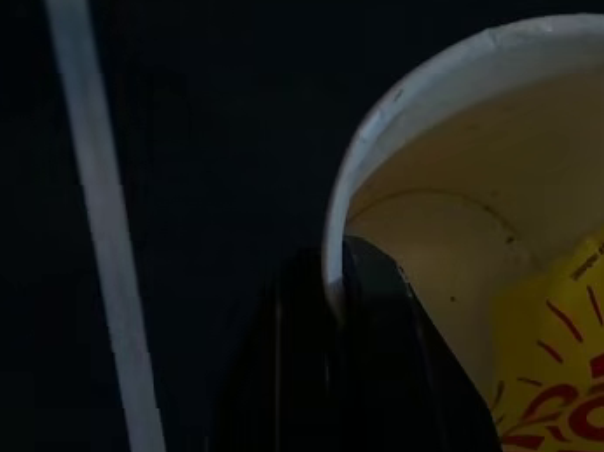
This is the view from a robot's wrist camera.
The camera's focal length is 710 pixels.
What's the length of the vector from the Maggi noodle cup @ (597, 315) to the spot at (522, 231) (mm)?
24 millimeters.
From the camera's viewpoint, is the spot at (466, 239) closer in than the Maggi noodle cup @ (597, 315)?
Nope.
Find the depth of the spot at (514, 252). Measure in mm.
146 millimeters.
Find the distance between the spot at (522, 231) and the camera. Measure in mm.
144 millimeters.
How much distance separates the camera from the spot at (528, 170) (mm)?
134 millimeters.
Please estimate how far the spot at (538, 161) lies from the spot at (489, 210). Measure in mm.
19 millimeters.
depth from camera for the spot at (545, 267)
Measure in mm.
142 millimeters.
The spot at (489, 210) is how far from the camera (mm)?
147 millimeters.
